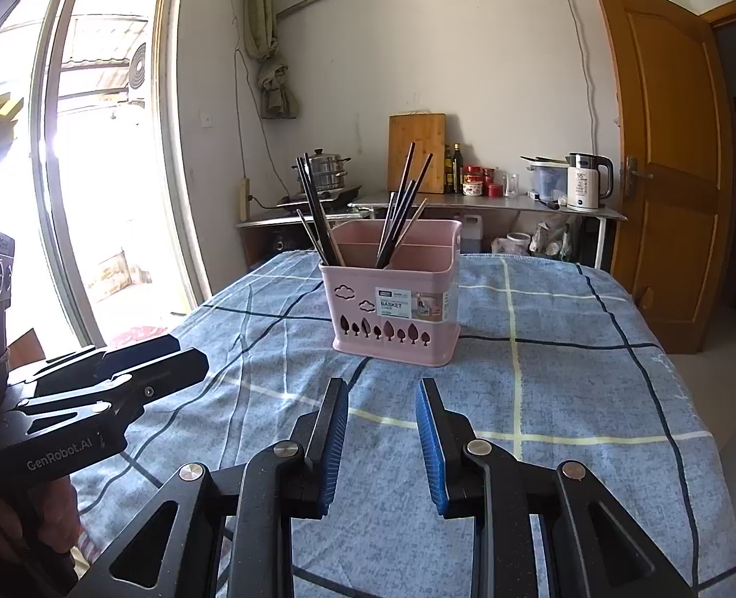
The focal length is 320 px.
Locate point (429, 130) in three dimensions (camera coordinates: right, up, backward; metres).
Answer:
(0.307, 0.869, -1.443)

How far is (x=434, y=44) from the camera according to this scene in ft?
4.114

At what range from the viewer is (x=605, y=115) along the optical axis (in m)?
1.085

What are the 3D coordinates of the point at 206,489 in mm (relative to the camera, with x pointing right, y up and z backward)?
(-41, -47, -61)

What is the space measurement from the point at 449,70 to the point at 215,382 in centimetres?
173.1

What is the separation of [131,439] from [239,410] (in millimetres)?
138

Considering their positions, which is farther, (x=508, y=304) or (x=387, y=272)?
(x=508, y=304)

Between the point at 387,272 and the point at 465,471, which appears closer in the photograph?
the point at 465,471

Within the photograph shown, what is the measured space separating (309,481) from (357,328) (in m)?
0.301

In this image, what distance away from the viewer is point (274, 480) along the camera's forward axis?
0.064 metres

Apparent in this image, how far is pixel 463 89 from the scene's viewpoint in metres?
1.329

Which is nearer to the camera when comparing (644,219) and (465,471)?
(465,471)

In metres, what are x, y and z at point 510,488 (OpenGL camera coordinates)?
(0.033, -0.044, -0.058)

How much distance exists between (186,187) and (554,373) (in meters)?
1.514

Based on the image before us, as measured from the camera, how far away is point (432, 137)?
1448 millimetres

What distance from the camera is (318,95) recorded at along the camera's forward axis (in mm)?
1574

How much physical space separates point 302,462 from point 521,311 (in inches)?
15.80

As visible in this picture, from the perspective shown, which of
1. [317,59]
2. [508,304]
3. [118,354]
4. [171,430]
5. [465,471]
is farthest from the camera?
[317,59]

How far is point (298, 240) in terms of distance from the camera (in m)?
1.611

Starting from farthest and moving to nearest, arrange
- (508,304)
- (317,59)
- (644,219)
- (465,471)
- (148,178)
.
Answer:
(317,59) > (148,178) > (644,219) > (508,304) > (465,471)

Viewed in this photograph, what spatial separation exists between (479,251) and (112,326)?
3.013m

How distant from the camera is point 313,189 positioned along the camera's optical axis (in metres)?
0.345

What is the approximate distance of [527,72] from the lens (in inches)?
45.52
